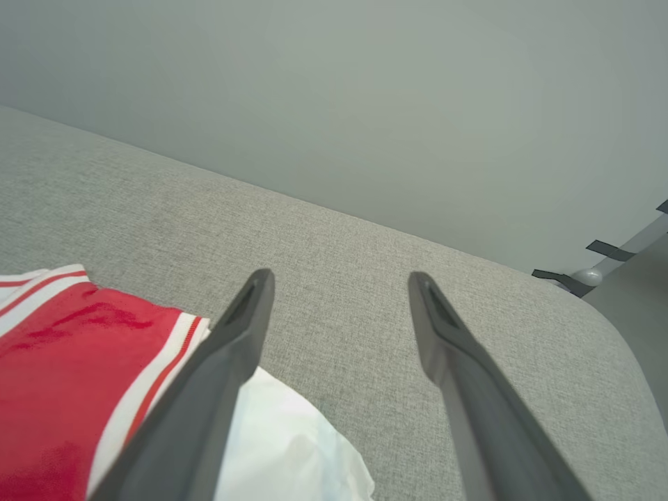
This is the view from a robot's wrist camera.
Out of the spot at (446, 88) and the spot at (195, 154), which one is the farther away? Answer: spot at (195, 154)
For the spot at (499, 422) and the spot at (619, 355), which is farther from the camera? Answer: spot at (619, 355)
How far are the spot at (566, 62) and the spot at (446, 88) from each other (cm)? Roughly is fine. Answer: 12
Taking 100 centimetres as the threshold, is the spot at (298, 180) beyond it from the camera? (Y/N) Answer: N.
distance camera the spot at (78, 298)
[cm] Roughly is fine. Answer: 17
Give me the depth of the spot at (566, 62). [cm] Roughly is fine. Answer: 33
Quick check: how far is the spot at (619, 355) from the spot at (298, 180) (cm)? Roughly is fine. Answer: 43
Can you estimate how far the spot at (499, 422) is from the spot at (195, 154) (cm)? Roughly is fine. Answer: 56
